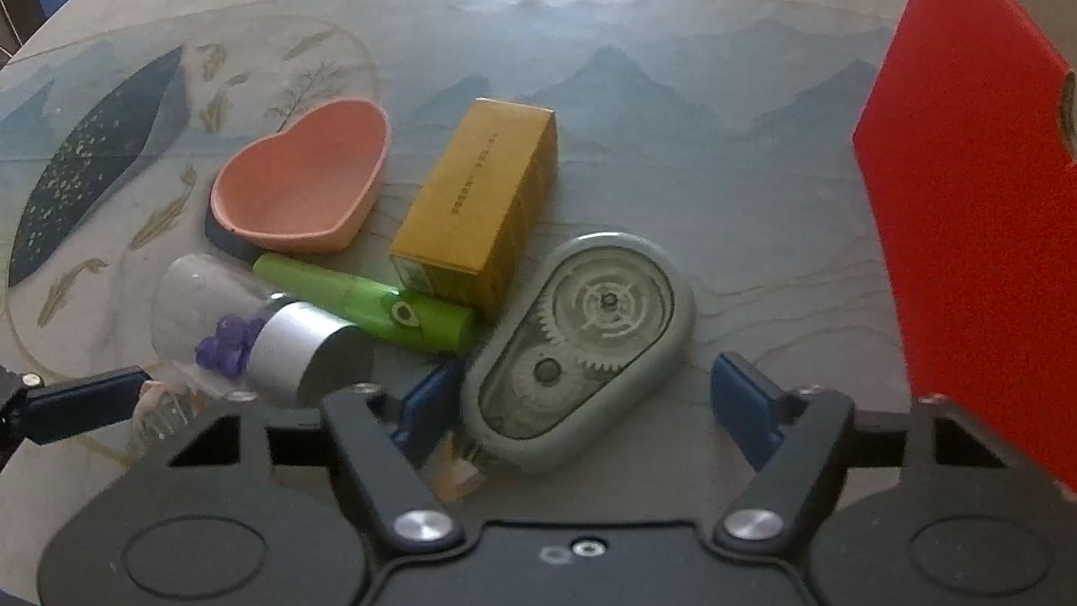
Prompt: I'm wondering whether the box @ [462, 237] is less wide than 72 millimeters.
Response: yes

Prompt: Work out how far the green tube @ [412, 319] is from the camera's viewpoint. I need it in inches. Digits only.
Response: 6.1

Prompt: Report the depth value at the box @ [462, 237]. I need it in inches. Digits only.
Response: 6.1

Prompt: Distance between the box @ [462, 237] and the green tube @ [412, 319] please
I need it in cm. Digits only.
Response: 2.8

